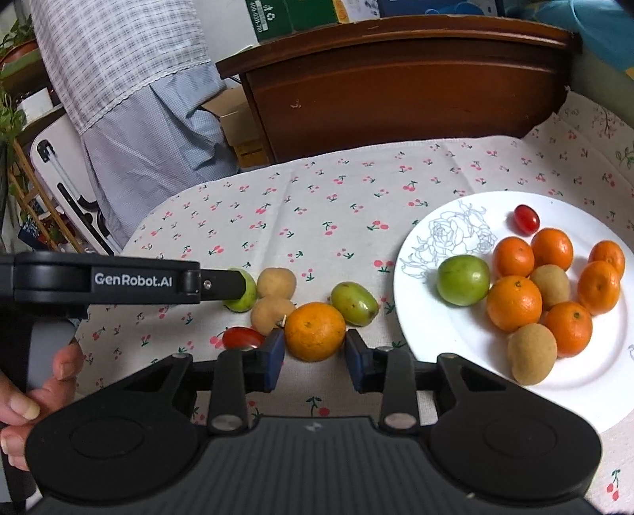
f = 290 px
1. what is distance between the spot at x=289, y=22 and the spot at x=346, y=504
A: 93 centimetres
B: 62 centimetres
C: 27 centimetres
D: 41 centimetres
D
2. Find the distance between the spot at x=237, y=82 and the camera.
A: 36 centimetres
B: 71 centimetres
B
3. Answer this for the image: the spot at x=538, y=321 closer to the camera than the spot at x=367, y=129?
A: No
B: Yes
B
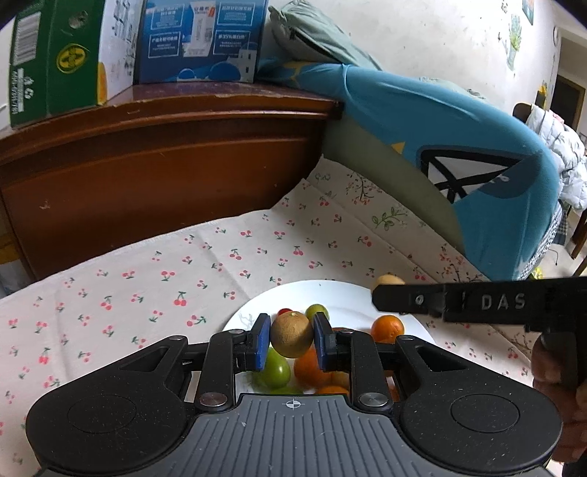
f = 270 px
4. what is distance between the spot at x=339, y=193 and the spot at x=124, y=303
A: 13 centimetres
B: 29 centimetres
B
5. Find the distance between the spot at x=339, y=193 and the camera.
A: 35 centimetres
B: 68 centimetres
A
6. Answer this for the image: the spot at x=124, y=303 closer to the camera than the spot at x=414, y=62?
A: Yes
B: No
A
